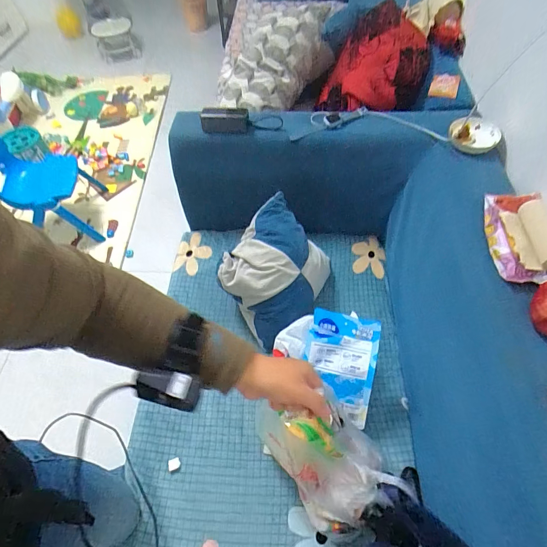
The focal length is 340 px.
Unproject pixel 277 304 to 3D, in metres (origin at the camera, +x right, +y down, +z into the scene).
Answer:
(0.010, 0.078, 0.858)

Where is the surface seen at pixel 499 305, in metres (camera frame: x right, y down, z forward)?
(0.476, 0.067, 0.715)

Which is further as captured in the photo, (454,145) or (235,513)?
(454,145)

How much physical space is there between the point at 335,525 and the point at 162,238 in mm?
1390

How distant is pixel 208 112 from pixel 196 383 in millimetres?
781

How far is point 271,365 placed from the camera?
15.46 inches

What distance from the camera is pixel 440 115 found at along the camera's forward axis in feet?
3.04

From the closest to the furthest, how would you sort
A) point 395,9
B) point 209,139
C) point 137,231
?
point 209,139, point 395,9, point 137,231

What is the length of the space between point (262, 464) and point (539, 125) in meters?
0.96

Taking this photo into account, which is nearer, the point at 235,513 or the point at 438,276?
the point at 235,513

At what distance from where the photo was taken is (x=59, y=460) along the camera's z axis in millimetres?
494

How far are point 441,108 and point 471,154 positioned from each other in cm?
18.0

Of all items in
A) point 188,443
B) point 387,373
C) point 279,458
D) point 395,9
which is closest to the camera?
point 279,458

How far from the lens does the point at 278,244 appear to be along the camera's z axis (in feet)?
2.76

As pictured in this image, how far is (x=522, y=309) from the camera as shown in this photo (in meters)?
0.67

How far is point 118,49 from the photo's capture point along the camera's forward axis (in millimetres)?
2243

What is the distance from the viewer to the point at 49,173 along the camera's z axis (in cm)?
161.3

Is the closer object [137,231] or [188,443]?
[188,443]

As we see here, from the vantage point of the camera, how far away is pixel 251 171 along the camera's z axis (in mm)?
1037

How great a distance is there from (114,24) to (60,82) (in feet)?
1.59

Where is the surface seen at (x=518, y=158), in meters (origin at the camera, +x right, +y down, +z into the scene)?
(0.568, -0.266, 0.786)

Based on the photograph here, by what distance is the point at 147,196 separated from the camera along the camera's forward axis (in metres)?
1.75

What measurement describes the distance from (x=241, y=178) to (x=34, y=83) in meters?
1.70
